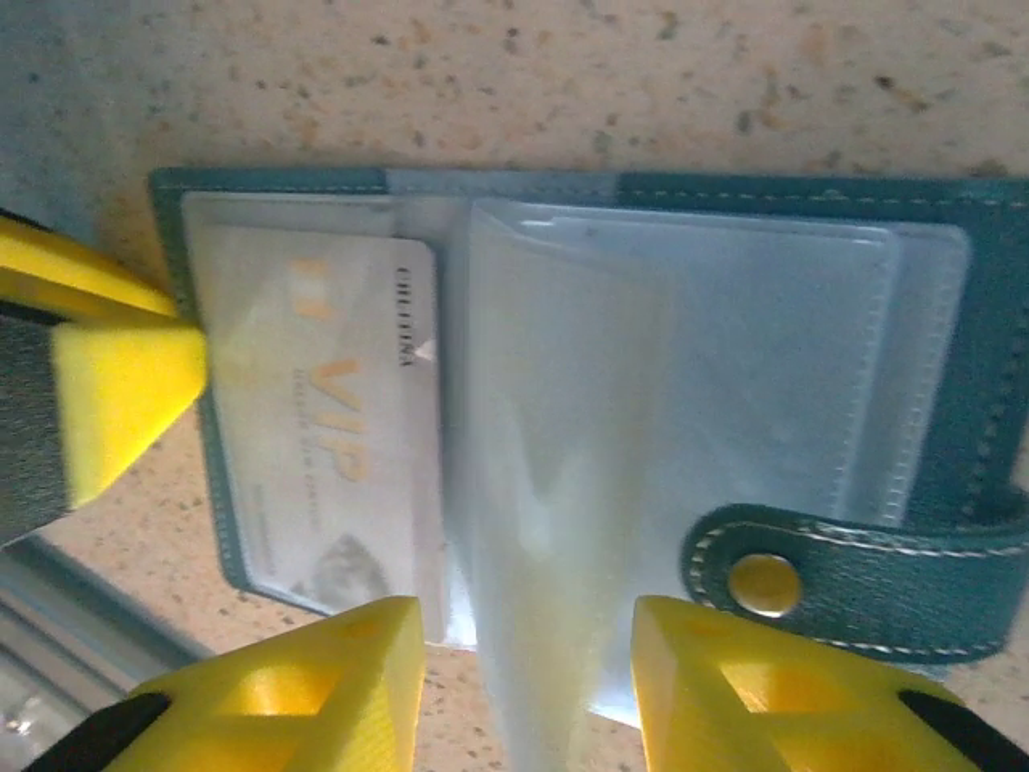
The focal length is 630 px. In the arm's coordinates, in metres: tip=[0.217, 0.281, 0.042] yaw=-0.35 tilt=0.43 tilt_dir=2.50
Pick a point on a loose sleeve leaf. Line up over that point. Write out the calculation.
Loose sleeve leaf: pixel (563, 642)
Spot straight below the gripper: (582, 537)
Gap right in the image ≈ -0.003 m
Gap up in the image ≈ -0.026 m
Image right, in the arm's axes = (cos(yaw), sin(yaw)) = (cos(-0.35), sin(-0.35)) = (0.939, -0.343)
Image up, in the arm's axes = (-sin(yaw), cos(yaw)) = (0.343, 0.939)
Move = gap right · image right + gap up · image up = -0.003 · (0.939, -0.343) + (-0.026) · (0.343, 0.939) = (-0.012, -0.023) m
New position = tip + move = (0.217, 0.281) + (-0.012, -0.023) = (0.205, 0.258) m
Distance to move = √((-0.012)² + (-0.023)²) = 0.026 m
Already lined up (within 0.02 m)? 0.026 ≥ 0.02, so no
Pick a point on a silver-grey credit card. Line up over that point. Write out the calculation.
Silver-grey credit card: pixel (323, 436)
Spot straight below the gripper: (582, 537)
Gap right in the image ≈ -0.057 m
Gap up in the image ≈ 0.011 m
Image right, in the arm's axes = (cos(yaw), sin(yaw)) = (cos(-0.35), sin(-0.35)) = (0.939, -0.343)
Image up, in the arm's axes = (-sin(yaw), cos(yaw)) = (0.343, 0.939)
Move = gap right · image right + gap up · image up = -0.057 · (0.939, -0.343) + 0.011 · (0.343, 0.939) = (-0.050, 0.030) m
New position = tip + move = (0.217, 0.281) + (-0.050, 0.030) = (0.167, 0.311) m
Distance to move = √((-0.050)² + 0.030²) = 0.058 m
Already lined up (within 0.02 m)? 0.058 ≥ 0.02, so no
